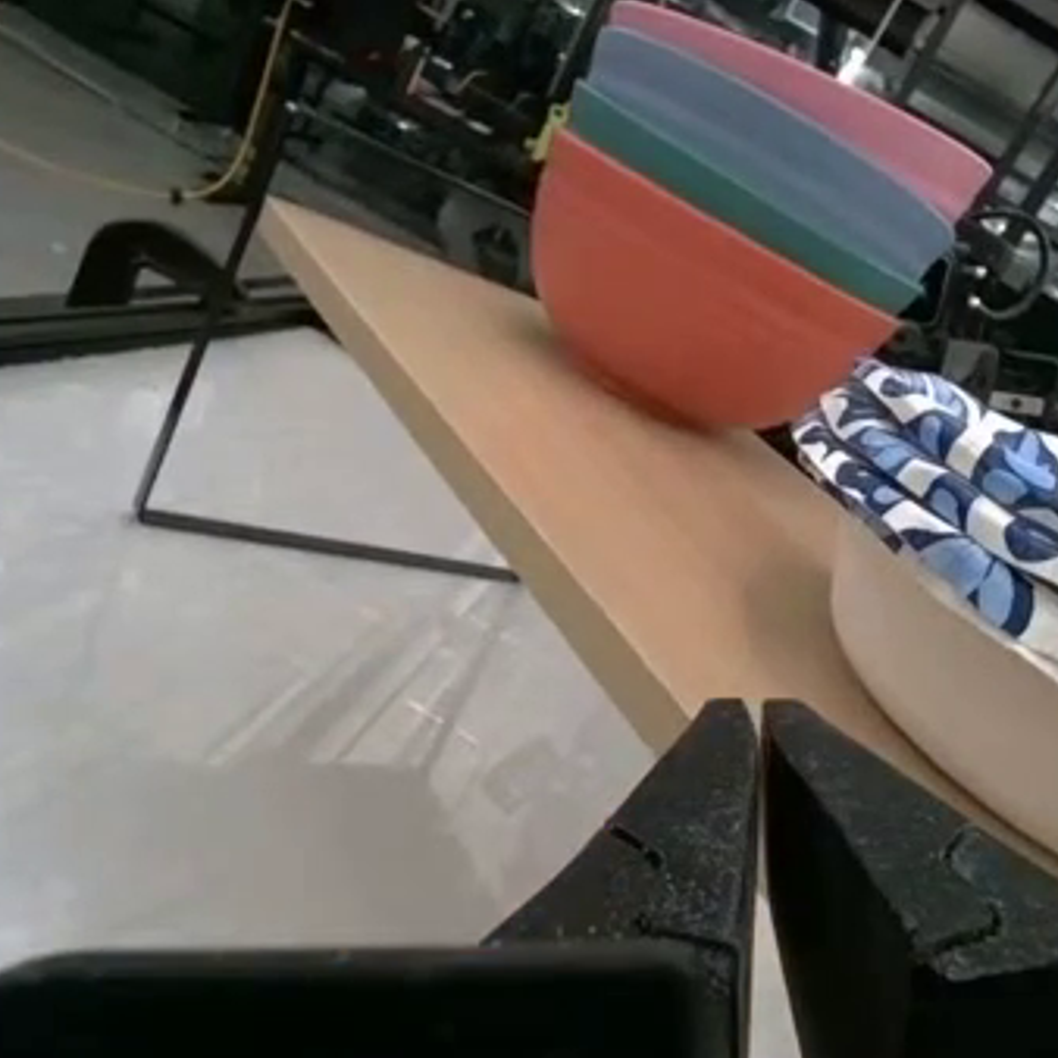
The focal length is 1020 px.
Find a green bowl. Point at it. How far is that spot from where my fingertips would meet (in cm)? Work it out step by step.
Where the fingertips would meet: pixel (758, 748), depth ≈ 11.0 cm
Green bowl: pixel (608, 126), depth ≈ 32.6 cm
Ahead = object depth - fingertip depth = 32.6 - 11.0 = 21.6 cm
Right of the fingertips ≈ -2.8 cm
Down from the fingertips ≈ -16.2 cm
Straight-line distance = √(ahead² + right² + down²) = √(21.6² + (-2.8)² + (-16.2)²) = 27.1 cm
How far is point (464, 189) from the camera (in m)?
4.473
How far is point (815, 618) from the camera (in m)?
0.249
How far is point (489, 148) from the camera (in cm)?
433.7
